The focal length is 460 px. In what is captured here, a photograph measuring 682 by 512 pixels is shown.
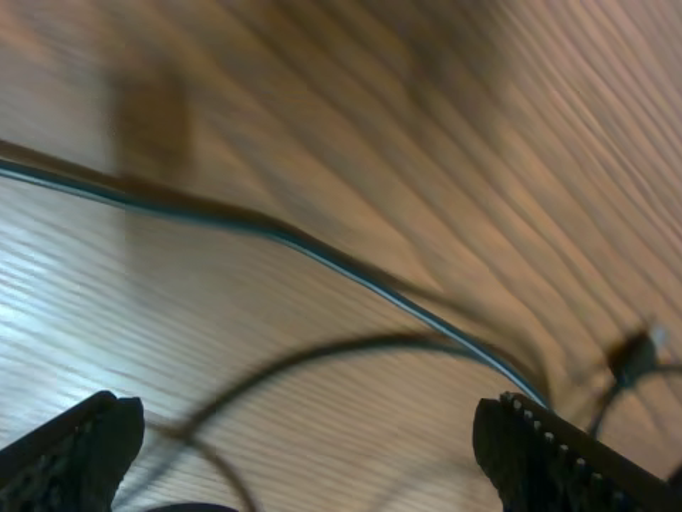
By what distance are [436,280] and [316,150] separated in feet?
0.244

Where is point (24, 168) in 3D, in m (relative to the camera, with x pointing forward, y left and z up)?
(0.124, 0.090, 0.025)

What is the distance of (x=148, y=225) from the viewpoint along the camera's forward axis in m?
0.142

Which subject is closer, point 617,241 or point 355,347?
point 355,347

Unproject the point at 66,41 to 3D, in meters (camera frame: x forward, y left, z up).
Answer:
(0.120, 0.075, 0.058)

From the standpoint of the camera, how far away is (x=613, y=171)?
0.212 meters

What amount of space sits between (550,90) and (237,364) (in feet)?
0.527

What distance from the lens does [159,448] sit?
164mm

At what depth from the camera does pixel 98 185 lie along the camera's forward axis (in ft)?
0.436

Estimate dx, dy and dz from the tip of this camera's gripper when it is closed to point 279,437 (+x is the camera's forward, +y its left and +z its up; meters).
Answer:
(0.088, 0.018, -0.039)

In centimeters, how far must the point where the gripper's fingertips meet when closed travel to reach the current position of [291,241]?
7.8

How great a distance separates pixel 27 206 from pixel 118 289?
0.117ft

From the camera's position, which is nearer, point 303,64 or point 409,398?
point 303,64

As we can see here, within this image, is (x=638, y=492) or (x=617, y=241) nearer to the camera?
(x=638, y=492)

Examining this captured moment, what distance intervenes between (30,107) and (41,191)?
0.023 metres

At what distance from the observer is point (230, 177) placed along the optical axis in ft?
0.484

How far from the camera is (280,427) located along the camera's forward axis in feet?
0.597

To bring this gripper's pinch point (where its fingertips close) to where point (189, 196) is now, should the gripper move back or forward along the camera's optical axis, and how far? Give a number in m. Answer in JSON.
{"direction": "forward", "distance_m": 0.049}

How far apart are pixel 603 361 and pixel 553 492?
19.8 centimetres

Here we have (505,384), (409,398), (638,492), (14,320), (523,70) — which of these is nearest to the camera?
(638,492)

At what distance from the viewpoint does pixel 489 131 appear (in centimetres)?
18.1

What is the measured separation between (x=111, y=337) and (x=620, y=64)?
0.731ft

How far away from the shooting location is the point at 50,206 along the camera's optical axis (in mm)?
130

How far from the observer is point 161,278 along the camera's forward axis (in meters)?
0.148

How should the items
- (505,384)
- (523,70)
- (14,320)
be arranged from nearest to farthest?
1. (14,320)
2. (523,70)
3. (505,384)

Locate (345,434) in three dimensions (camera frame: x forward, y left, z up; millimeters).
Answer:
(196, -2, -76)

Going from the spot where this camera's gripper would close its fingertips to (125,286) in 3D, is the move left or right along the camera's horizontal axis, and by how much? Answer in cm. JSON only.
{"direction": "left", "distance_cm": 6.2}
